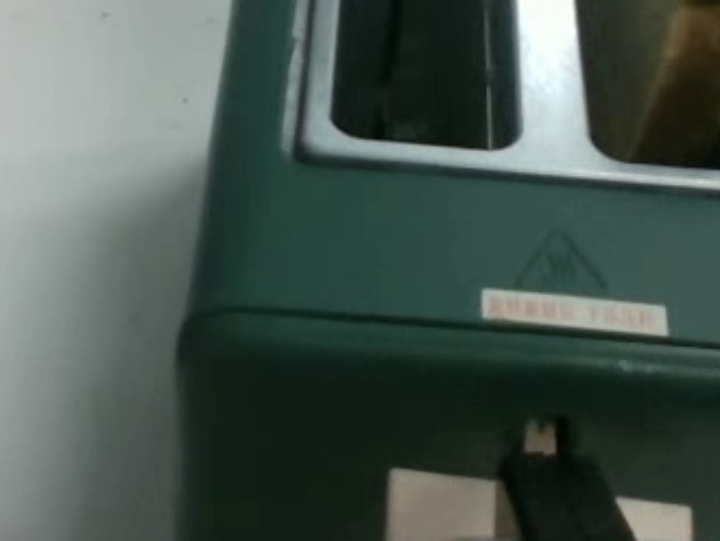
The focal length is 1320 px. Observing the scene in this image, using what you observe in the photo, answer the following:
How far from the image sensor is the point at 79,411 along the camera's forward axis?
391mm

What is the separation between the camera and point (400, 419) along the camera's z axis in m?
0.219

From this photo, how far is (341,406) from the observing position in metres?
0.217

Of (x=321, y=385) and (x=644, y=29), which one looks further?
(x=644, y=29)

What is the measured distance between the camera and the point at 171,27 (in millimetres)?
504

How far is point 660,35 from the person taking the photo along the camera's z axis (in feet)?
0.835

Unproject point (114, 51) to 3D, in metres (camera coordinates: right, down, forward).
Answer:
(-0.092, -0.082, 0.494)

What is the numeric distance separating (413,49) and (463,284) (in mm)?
183

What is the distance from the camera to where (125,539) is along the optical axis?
0.365 meters

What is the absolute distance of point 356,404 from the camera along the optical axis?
21.6 centimetres

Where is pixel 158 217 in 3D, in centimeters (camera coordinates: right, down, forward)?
(-6.8, -1.8, 44.3)

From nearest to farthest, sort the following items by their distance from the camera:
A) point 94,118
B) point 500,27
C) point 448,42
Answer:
point 500,27 → point 448,42 → point 94,118

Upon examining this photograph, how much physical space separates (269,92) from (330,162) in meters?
0.021

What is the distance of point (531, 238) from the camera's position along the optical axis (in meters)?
0.224

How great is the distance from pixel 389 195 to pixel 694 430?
64 millimetres

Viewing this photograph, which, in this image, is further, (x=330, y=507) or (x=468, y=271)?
(x=330, y=507)

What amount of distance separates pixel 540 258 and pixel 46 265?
24.3cm

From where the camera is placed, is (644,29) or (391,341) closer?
(391,341)

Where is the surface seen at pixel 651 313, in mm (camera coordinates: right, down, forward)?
(47, 7, 216)

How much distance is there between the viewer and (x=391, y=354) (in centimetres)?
21.0

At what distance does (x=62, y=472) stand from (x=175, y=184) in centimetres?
11.8

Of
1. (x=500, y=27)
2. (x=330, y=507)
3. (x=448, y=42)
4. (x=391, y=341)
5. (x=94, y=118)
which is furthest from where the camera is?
(x=94, y=118)
